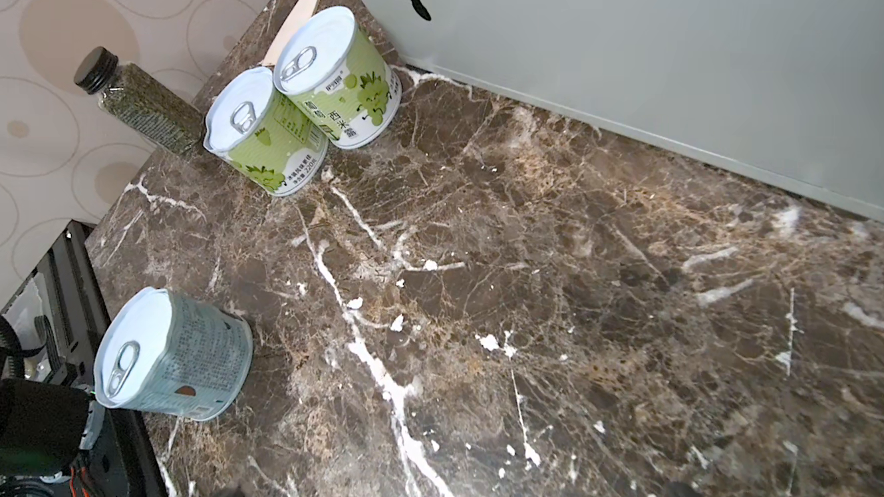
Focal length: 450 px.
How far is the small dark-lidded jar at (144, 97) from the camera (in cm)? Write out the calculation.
Physical size ≈ 5.0 cm
Edges: (127, 124), (156, 80)
Size in pixels = √((156 - 127)² + (124 - 80)²) = 53 px
Distance from the camera = focal length · physical size / size in pixels = 450 · 5.0 / 53 = 42.5 cm
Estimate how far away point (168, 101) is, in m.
0.46
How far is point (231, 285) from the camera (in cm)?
36.8
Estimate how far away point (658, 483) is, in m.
0.18
